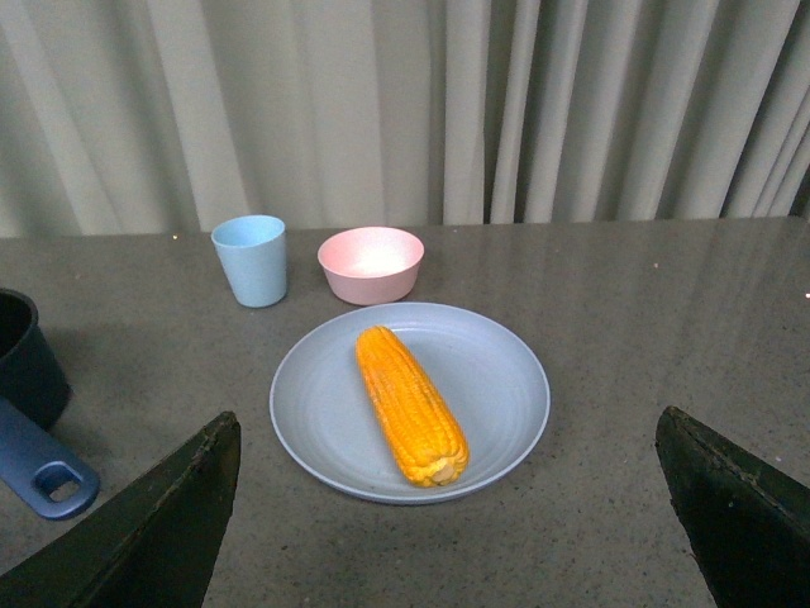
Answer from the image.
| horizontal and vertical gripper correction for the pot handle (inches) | left 8, down 5 |
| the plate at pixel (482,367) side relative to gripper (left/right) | right |
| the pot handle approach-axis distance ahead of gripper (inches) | 5 |
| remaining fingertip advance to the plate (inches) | 12 |
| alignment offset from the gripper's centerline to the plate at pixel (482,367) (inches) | right 2, down 8 |
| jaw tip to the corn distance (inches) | 10 |
